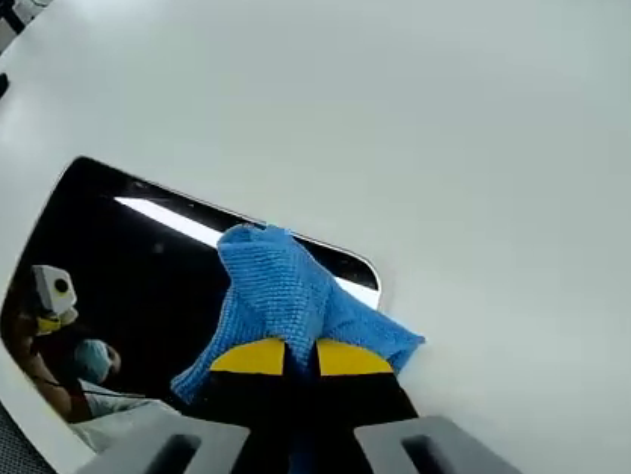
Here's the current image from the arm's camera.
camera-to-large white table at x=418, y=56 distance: 19.3 centimetres.
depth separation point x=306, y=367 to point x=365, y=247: 5.4 centimetres.
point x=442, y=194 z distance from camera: 15.6 centimetres.
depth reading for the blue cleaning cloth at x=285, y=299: 10.4 centimetres.
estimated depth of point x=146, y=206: 16.2 centimetres.
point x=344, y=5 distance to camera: 22.3 centimetres.
